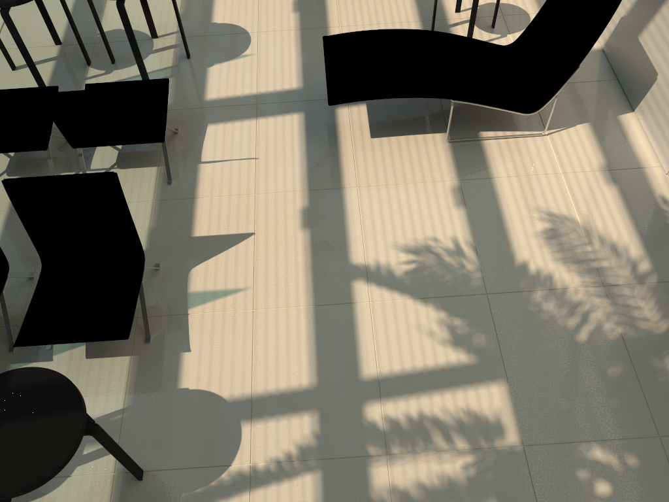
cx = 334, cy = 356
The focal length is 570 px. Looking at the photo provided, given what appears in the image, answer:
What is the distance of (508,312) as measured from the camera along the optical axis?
154 inches

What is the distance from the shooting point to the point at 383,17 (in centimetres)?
577

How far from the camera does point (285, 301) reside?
4021 mm

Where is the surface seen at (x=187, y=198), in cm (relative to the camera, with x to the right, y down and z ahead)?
(-118, -127, 457)

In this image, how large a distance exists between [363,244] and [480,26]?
3042 mm

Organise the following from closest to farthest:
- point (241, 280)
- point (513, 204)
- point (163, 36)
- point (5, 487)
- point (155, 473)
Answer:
point (5, 487) < point (155, 473) < point (241, 280) < point (513, 204) < point (163, 36)

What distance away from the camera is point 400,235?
4.30 meters

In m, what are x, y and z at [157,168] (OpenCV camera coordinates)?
(-1.48, -1.58, 4.76)

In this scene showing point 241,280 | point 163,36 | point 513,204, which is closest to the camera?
point 241,280

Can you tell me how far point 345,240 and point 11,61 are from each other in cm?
393

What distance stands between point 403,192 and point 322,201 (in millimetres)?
648

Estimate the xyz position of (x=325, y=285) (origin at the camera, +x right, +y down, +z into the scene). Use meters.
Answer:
(-0.07, -0.51, 4.08)

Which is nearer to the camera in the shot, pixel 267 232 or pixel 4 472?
pixel 4 472

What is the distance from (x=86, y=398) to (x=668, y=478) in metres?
3.59

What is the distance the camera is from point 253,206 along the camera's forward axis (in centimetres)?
450

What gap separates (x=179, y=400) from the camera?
12.0 ft

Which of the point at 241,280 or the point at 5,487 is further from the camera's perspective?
the point at 241,280

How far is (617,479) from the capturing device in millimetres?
3301

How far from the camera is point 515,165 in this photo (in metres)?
4.64

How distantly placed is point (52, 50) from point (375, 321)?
4.55 meters

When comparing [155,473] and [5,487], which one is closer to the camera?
[5,487]

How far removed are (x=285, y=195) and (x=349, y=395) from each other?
6.09 ft

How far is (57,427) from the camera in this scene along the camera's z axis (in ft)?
9.00
